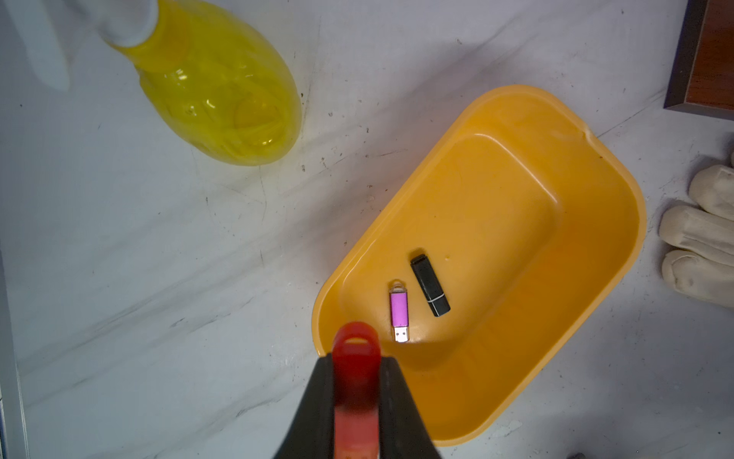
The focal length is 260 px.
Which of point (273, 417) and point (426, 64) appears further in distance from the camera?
point (273, 417)

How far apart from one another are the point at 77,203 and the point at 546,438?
1.704 feet

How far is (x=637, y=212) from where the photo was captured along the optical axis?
0.18 meters

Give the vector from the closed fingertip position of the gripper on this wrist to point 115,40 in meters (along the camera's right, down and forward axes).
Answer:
(-0.094, -0.117, 0.002)

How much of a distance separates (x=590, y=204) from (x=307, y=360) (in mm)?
291

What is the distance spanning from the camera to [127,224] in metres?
0.25

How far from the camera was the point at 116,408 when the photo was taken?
0.862ft

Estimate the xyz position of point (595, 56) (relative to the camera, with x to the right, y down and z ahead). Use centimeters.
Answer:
(21.5, -14.7, 23.7)

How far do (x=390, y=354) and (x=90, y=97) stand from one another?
361 millimetres

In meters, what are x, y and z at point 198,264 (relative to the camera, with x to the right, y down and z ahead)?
(-0.160, 0.035, 0.250)

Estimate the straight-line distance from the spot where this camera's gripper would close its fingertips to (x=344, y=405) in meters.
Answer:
0.02

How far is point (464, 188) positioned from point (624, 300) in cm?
19.9

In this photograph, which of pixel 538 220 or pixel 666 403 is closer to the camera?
pixel 538 220

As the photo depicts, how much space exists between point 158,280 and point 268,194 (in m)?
0.14

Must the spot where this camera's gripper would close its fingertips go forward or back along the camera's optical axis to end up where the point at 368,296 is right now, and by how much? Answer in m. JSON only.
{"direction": "forward", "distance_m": 0.156}

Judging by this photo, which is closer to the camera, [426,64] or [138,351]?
[426,64]

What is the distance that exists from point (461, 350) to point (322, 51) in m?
0.30

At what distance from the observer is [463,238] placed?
24.6 centimetres

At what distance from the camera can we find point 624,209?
192 mm

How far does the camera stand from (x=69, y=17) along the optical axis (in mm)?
81

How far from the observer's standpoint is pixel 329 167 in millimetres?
243

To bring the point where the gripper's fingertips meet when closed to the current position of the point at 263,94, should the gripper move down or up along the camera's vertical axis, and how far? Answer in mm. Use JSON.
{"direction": "up", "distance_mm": 126}

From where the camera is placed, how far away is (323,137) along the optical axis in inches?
9.48

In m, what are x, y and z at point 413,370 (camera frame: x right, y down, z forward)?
(0.051, 0.135, 0.255)

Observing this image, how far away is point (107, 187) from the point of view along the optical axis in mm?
243
